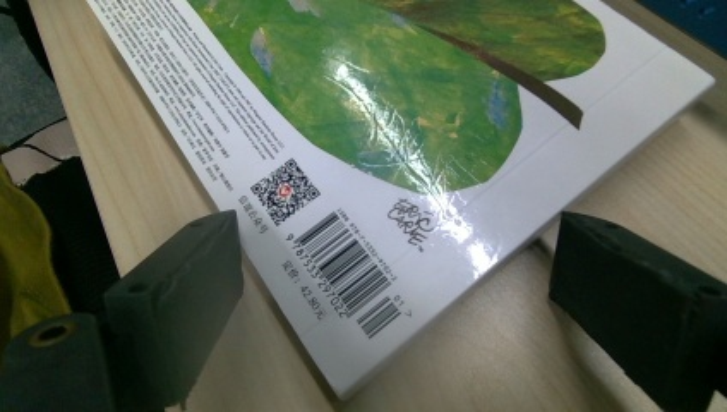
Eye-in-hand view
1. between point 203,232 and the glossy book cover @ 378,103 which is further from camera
glossy book cover @ 378,103
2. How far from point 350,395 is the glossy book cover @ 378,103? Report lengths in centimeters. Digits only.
8.2
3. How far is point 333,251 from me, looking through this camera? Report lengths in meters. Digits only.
0.101
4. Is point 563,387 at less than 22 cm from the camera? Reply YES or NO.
YES
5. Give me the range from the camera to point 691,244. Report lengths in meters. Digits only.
0.099
